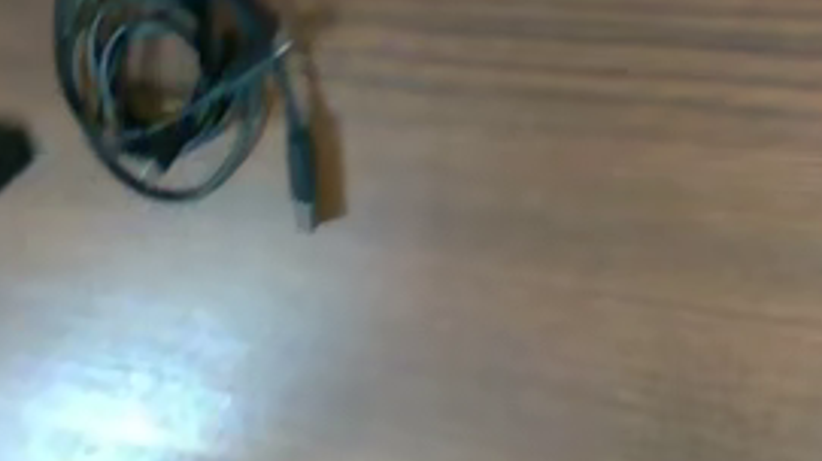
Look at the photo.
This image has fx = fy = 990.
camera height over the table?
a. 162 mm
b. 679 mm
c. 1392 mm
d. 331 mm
d. 331 mm
